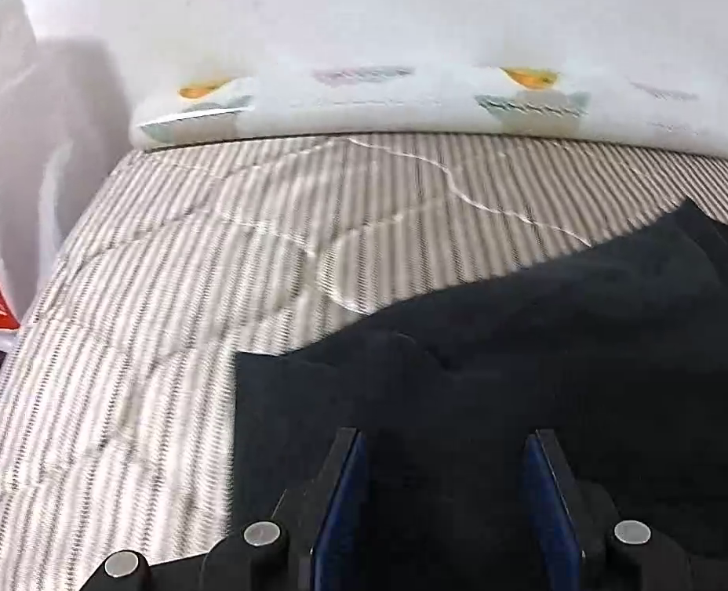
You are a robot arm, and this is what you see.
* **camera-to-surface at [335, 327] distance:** 0.219m
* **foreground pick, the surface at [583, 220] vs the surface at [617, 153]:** The surface at [583, 220]
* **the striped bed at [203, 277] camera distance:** 0.246m
